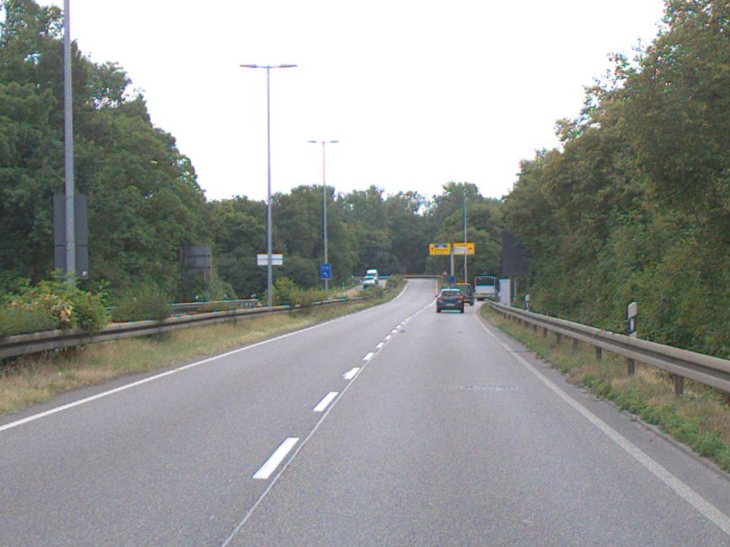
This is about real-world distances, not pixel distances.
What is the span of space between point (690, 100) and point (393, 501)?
18439 millimetres

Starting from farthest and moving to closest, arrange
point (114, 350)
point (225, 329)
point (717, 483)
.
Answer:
point (225, 329) > point (114, 350) > point (717, 483)

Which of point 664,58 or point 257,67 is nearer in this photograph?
point 664,58

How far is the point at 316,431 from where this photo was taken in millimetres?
14577

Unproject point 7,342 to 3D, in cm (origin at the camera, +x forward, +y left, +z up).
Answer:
(2002, 519, -96)

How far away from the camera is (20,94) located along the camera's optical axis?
245 feet

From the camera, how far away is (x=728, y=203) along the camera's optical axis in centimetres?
2615

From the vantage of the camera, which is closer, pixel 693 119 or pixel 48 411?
pixel 48 411

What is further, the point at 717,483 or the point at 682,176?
the point at 682,176

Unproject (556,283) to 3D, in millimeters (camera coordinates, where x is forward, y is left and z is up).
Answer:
(77622, -11079, -530)

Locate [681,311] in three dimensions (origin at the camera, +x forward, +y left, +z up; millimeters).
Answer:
(35068, -8286, -946)

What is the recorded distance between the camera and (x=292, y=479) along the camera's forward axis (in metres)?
11.0

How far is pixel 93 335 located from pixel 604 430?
482 inches

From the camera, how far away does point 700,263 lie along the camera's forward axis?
32.9m

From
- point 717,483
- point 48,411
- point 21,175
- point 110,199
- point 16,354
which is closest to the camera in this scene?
point 717,483

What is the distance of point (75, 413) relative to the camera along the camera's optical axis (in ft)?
54.9

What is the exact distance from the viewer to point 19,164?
80984 mm

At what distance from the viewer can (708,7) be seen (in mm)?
28444

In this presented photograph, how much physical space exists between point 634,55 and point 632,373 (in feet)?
30.9

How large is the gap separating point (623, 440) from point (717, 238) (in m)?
15.4

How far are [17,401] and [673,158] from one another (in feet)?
50.4

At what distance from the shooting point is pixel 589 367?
23067 mm

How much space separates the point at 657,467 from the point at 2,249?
6581 centimetres
